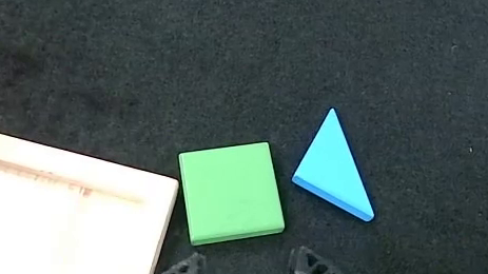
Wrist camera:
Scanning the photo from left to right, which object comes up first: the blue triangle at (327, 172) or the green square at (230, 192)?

the green square

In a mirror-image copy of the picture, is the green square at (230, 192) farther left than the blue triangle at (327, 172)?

no

